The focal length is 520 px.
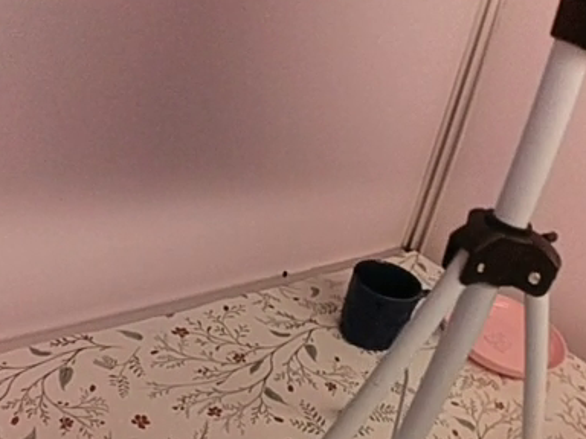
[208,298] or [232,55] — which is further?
[208,298]

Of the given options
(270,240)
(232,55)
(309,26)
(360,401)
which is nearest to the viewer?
(360,401)

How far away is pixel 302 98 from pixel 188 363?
1.149ft

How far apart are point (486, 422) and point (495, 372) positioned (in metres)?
0.106

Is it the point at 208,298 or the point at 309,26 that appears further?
the point at 208,298

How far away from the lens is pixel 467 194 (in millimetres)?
889

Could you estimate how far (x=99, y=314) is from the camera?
22.88 inches

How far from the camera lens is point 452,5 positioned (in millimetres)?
755

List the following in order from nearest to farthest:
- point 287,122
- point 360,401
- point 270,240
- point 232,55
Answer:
point 360,401 < point 232,55 < point 287,122 < point 270,240

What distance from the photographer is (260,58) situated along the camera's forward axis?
58.0cm

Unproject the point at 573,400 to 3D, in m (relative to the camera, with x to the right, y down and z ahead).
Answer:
(0.376, 0.244, 0.602)

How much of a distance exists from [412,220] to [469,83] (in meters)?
0.275

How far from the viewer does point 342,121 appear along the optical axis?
2.349 feet

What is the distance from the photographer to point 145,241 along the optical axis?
58.7cm

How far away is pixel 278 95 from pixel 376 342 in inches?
12.82

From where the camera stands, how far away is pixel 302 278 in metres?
0.769

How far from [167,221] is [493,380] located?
45.6cm

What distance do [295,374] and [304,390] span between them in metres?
0.027

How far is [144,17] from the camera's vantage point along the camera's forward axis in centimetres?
47.0

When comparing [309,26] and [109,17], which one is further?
[309,26]

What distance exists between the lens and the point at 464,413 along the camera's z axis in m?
0.548

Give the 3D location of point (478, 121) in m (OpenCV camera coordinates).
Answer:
(0.321, -0.174, 0.858)

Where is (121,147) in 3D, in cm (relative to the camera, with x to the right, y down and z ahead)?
(-17.8, -7.5, 51.7)
